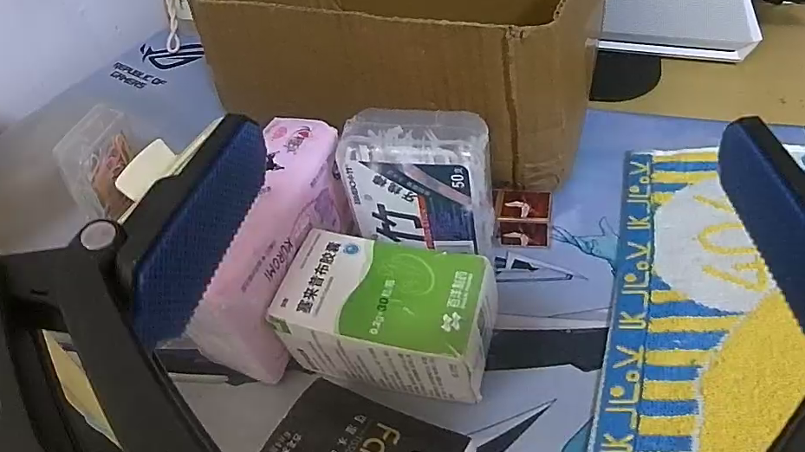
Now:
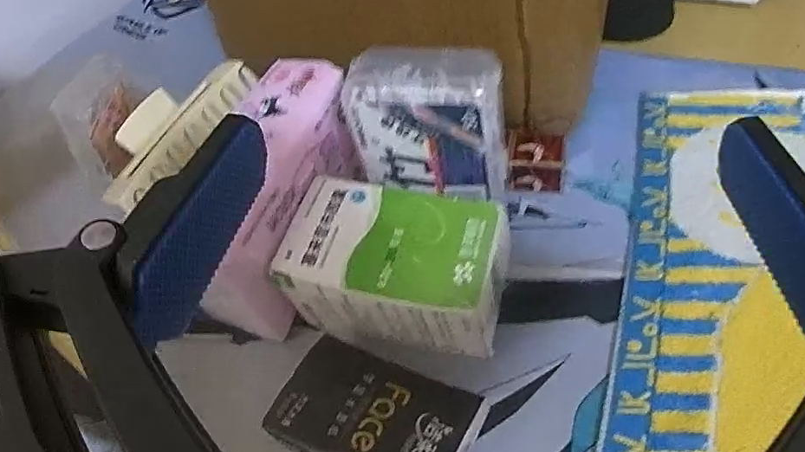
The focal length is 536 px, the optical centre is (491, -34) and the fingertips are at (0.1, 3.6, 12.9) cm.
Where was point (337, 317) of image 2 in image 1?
[330, 362]
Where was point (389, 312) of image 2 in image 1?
[380, 357]
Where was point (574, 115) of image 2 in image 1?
[561, 173]
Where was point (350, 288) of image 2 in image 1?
[343, 334]
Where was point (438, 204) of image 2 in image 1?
[428, 258]
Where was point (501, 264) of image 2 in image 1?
[488, 314]
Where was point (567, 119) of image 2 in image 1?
[554, 177]
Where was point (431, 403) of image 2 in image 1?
[420, 444]
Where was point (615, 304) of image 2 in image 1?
[599, 352]
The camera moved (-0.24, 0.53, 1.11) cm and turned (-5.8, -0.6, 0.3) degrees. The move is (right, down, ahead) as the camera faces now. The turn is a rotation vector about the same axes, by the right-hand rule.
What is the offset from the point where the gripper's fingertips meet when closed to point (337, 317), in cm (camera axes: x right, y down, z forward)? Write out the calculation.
Match in image 1: (330, 362)
Lens distortion: too large to triangulate
Estimated depth ≈ 15.9 cm
Right of the camera ≈ -5.6 cm
Down from the camera ≈ 12.8 cm
From the fingertips = (right, down, depth) − fingertips = (-5.6, 12.8, 15.9) − (0.1, 3.6, 12.9) = (-5.7, 9.2, 3.0) cm
Would closing now pinch that exact spot? no
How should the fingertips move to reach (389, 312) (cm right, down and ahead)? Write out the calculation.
Match in image 1: (380, 357)
Lens distortion: too large to triangulate
Estimated depth ≈ 14.7 cm
Right of the camera ≈ -3.4 cm
Down from the camera ≈ 11.3 cm
From the fingertips = (right, down, depth) − fingertips = (-3.4, 11.3, 14.7) − (0.1, 3.6, 12.9) = (-3.5, 7.7, 1.8) cm
Would closing now pinch that exact spot? no
